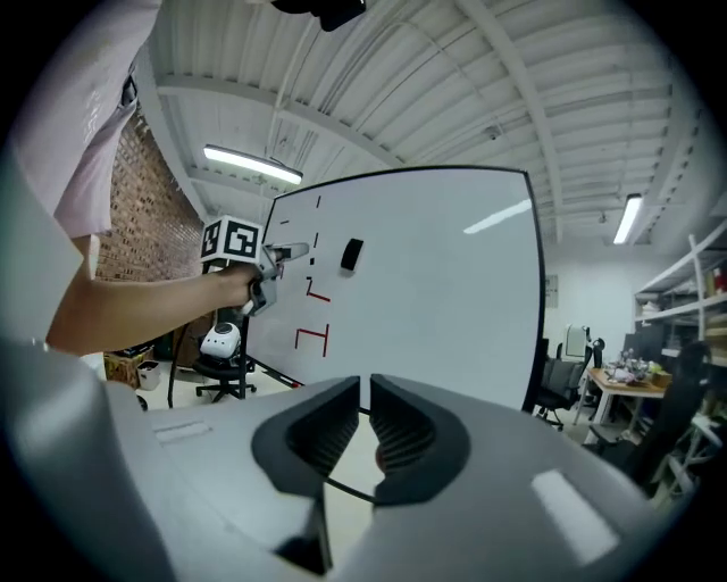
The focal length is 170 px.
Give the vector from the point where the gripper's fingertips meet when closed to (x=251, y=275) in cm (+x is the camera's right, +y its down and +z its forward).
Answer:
(-18.2, -7.8, 15.1)

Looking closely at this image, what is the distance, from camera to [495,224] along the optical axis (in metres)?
0.436

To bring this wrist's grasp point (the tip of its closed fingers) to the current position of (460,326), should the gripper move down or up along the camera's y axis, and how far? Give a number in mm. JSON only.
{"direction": "down", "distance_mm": 50}

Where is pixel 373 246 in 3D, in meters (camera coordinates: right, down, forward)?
(0.032, -0.153, 0.583)

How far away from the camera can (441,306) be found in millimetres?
471

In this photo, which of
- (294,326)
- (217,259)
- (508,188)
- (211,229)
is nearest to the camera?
(211,229)

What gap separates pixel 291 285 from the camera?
70.5 centimetres

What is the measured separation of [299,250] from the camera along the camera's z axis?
0.325m

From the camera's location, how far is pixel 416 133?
1.374m

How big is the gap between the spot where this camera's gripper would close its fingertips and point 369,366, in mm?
460

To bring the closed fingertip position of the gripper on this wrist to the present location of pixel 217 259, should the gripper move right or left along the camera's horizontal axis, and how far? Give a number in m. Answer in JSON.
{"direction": "left", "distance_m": 0.230}

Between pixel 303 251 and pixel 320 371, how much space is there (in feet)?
1.494

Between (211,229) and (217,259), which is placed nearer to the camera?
(211,229)

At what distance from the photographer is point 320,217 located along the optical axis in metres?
0.698

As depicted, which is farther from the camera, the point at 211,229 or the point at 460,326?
the point at 460,326

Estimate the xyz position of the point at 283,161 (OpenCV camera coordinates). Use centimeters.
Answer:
(-113.3, -180.6, 194.8)

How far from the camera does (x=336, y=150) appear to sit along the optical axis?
1.752 m

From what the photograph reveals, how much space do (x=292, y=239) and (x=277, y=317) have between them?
36.5 cm

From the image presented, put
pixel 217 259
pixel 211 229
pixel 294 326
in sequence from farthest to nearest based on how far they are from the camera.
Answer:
pixel 294 326 > pixel 217 259 > pixel 211 229

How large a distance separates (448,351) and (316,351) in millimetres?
452

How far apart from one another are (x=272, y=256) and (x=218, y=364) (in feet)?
5.466

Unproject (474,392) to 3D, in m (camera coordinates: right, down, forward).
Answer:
(0.312, 0.290, 0.393)

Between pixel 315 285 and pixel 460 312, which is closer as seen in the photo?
pixel 460 312

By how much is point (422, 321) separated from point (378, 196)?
1.579ft

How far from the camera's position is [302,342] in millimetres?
639

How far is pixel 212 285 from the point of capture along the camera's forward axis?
210 mm

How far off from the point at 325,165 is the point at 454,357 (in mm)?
2613
